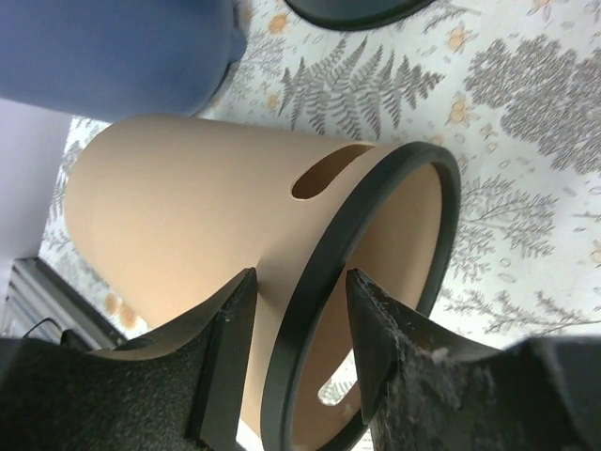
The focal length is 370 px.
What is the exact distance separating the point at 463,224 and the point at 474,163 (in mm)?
48

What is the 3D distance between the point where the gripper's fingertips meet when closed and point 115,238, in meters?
0.132

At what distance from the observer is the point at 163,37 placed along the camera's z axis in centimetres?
30.6

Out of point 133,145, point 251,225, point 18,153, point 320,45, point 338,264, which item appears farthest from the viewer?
point 18,153

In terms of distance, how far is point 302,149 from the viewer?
0.172 metres

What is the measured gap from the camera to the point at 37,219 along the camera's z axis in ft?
2.103

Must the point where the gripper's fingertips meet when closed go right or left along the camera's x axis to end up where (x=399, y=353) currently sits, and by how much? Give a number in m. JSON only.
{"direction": "right", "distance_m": 0.018}

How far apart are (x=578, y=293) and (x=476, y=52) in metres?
0.192

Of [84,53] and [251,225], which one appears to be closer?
[251,225]

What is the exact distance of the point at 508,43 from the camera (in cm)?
27.2

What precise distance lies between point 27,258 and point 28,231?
0.180 ft

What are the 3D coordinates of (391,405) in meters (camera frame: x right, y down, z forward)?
(0.017, 0.034, 0.070)

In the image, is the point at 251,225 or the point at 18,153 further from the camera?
the point at 18,153

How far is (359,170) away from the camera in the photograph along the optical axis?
14.8 cm

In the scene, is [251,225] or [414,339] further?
[251,225]

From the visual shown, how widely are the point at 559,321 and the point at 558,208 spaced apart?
0.079 meters

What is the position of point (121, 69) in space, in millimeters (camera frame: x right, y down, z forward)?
(-150, -132, 300)

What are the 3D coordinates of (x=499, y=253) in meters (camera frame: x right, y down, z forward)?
(0.145, 0.017, 0.272)

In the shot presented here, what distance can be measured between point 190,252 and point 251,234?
3.7 centimetres

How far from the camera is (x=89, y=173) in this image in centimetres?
25.2

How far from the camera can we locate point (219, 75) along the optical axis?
15.04 inches

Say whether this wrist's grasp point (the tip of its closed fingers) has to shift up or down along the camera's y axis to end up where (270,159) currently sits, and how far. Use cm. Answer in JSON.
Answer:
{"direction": "up", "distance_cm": 5.2}

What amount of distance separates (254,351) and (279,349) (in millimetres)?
16

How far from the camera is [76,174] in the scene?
26.5 centimetres

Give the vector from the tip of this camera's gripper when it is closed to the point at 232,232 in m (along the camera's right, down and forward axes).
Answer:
(-0.030, -0.017, 0.010)

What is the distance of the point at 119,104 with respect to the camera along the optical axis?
0.341 meters

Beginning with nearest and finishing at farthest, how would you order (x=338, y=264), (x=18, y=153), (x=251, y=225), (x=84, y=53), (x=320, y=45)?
(x=338, y=264), (x=251, y=225), (x=84, y=53), (x=320, y=45), (x=18, y=153)
